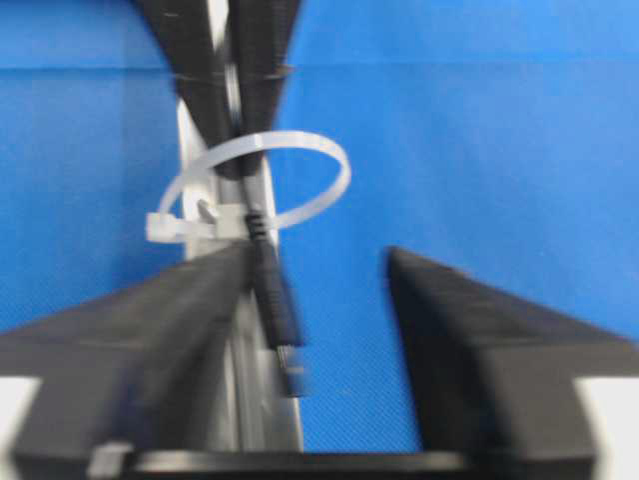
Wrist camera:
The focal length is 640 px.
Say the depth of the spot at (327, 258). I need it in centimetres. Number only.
23
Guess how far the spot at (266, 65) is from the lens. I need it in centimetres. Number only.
17
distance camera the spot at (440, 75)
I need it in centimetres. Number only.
27
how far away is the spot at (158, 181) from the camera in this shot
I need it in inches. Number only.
9
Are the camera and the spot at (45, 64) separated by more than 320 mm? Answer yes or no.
no
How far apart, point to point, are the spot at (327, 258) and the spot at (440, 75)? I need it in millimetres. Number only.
104
